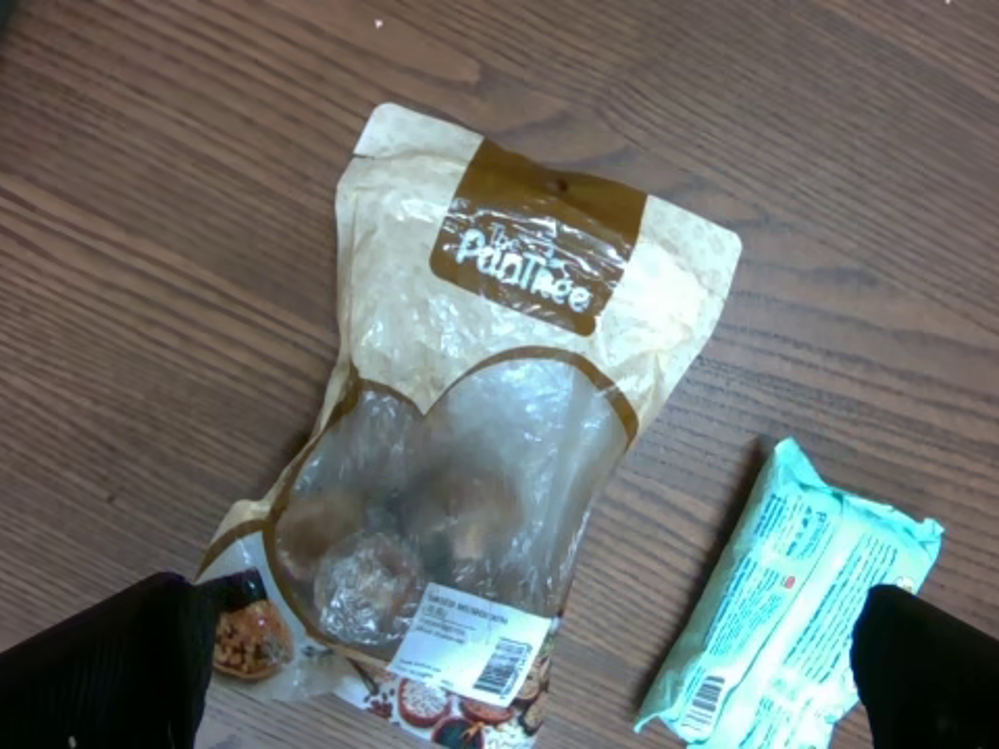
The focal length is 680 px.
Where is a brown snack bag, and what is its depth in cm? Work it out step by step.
Pixel: (535, 281)
Opposite edges: (364, 708), (557, 174)
Size in the image = √((557 - 364)² + (708 - 174)²) = 568 px
Physical size ≈ 20.9 cm
Distance = focal length · physical size / size in the image = 680 · 20.9 / 568 = 25.0 cm
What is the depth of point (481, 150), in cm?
26.1
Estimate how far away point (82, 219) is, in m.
0.26
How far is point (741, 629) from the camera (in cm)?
25.8
